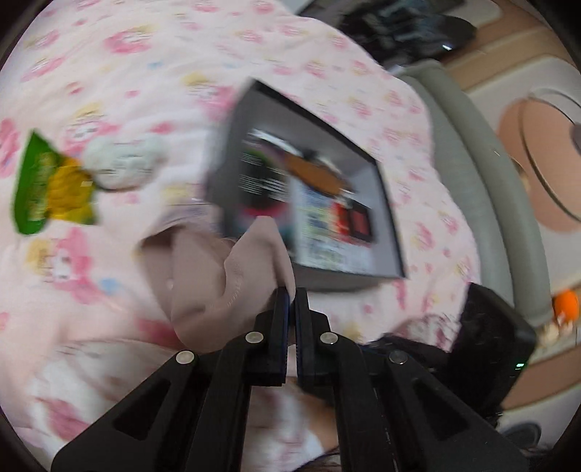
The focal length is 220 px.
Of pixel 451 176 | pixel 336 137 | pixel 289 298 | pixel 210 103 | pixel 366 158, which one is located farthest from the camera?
pixel 451 176

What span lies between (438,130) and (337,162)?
871 mm

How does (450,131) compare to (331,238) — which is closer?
(331,238)

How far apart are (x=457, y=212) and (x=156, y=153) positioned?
2.790ft

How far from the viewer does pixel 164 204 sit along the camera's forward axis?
0.218m

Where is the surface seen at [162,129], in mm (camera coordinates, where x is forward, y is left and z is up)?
(233, 165, 140)

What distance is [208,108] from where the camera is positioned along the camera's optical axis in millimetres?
293

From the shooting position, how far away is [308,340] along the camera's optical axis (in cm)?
7.7

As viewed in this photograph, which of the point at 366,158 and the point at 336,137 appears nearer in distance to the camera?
the point at 336,137

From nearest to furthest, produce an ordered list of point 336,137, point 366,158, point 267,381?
point 267,381 < point 336,137 < point 366,158

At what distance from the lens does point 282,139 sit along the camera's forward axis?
1.138ft

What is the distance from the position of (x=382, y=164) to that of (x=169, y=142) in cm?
59.0

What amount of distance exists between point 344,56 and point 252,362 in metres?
0.967

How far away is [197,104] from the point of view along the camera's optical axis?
11.00 inches

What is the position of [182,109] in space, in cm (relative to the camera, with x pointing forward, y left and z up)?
(26.0, 15.4, 18.5)

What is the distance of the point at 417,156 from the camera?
0.763 meters

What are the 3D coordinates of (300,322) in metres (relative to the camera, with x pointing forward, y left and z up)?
(0.089, -0.005, -0.036)

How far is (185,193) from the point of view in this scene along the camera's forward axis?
9.53 inches

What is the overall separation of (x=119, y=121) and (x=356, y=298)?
0.454 m

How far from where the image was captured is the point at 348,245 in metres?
0.354

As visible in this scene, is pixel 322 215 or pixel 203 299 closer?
pixel 203 299

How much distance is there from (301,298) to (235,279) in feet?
0.118

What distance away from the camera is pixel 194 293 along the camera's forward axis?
0.392ft
